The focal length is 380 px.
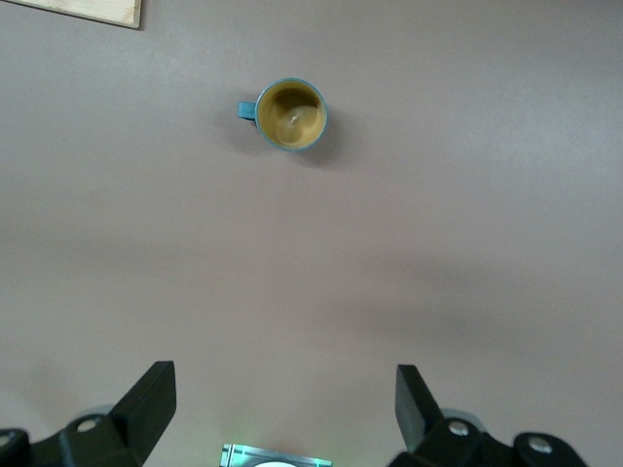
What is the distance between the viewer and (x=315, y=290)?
0.59 meters

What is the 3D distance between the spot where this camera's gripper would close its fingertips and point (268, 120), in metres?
0.41

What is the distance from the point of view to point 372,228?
0.56 m

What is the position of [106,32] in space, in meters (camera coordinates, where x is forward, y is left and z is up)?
(0.498, 0.277, 0.271)

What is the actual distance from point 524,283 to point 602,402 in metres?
0.27

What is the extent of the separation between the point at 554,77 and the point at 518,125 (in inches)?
3.01

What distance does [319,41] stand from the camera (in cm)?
50.1

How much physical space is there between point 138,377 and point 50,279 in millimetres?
210

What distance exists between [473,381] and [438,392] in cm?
6.0

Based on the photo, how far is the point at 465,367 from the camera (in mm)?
617

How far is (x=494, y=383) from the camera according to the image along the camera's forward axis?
24.59 inches

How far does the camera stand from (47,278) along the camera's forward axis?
58.3cm

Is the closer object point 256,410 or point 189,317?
point 189,317

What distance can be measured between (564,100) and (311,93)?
1.171 feet

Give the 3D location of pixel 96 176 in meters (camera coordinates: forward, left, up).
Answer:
(0.545, 0.316, 0.085)

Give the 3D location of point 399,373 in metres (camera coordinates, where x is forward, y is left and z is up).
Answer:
(0.142, -0.032, -0.052)

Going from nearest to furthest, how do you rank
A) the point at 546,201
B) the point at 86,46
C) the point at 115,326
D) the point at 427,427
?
the point at 427,427 < the point at 86,46 < the point at 546,201 < the point at 115,326

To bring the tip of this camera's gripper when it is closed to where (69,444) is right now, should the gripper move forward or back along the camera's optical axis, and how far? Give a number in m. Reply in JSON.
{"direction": "back", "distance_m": 0.065}

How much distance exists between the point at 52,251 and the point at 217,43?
39.9 cm

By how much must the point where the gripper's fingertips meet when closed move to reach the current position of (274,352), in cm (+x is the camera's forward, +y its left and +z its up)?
(44.9, 5.4, -13.2)

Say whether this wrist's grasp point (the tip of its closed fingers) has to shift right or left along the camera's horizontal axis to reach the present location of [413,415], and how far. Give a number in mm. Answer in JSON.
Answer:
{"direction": "right", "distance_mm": 43}

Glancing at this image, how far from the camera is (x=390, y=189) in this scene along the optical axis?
0.55 m

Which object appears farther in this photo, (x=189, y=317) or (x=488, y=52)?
(x=189, y=317)

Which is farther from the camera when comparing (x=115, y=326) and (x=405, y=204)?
(x=115, y=326)

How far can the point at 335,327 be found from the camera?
60.1cm

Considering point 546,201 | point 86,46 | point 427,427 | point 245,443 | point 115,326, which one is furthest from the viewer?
point 245,443

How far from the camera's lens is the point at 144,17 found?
1.621ft
